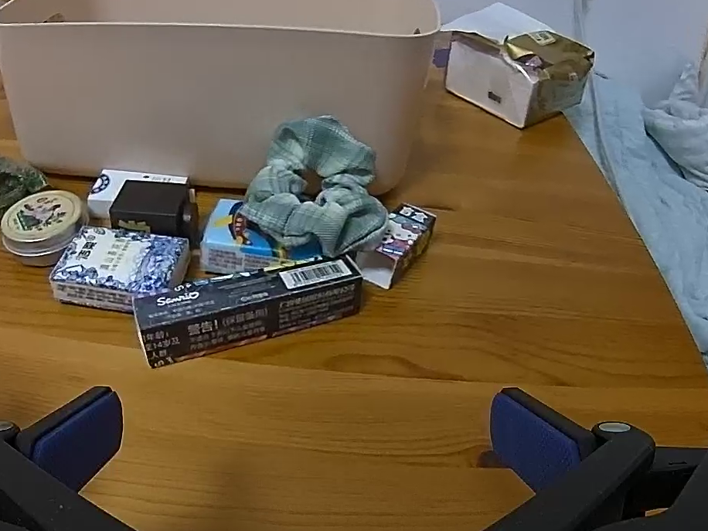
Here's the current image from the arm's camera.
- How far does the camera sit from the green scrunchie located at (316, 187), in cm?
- 32.2 centimetres
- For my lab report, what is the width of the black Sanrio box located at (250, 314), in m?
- 0.033 metres
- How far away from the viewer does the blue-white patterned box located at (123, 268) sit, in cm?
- 27.7 centimetres
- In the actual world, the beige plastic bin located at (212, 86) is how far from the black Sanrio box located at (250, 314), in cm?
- 13.5 centimetres
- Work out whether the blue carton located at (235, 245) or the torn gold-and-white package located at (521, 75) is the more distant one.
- the torn gold-and-white package
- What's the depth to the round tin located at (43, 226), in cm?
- 30.1 centimetres
